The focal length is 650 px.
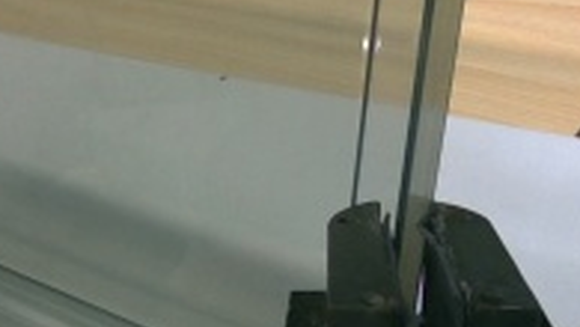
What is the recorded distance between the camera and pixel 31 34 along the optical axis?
0.15m

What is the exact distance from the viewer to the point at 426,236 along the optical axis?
0.09 m

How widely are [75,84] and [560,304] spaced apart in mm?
125

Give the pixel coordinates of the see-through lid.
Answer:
(120, 117)

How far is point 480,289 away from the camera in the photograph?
3.00 inches

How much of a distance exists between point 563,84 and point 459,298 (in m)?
0.17

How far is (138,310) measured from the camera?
16.9 centimetres

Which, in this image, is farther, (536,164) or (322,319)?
(536,164)

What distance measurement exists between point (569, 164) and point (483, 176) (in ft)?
0.08

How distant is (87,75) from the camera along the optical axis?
14.5 cm

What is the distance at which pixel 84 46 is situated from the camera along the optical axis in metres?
0.14

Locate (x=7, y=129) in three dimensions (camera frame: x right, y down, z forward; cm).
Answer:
(-6.9, -0.8, 16.6)

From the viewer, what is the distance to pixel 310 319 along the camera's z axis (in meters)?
0.08

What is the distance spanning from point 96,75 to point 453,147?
104 mm

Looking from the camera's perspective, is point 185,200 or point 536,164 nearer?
point 185,200

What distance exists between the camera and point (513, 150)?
7.31 inches

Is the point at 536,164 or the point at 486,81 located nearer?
the point at 536,164

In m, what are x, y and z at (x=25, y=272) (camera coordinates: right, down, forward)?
(-0.071, 0.030, 0.179)
